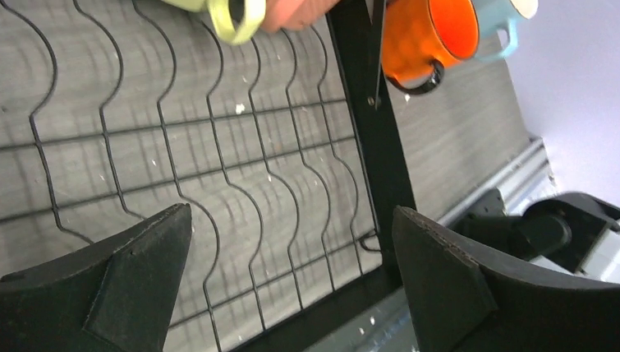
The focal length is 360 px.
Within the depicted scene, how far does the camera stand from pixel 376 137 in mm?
320

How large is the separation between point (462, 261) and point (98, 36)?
0.854 feet

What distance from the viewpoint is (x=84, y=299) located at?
7.3cm

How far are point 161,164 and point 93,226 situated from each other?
5.9 centimetres

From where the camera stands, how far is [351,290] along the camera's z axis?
302 millimetres

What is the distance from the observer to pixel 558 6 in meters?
0.545

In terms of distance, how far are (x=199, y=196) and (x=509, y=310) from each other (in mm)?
229

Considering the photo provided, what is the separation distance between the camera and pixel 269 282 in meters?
0.287

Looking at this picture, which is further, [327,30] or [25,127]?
[327,30]

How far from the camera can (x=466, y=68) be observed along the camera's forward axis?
52.4 centimetres

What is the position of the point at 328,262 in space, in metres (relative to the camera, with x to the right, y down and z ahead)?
(0.016, 0.077, 0.315)

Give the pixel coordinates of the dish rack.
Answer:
(221,163)

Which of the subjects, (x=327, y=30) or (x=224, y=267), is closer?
(x=224, y=267)

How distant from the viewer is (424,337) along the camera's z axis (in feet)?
0.376

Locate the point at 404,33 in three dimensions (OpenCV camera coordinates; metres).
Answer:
(0.093, -0.140, 0.351)

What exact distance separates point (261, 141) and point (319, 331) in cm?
15.0

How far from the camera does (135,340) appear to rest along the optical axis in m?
0.097

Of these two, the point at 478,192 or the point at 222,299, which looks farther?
the point at 478,192
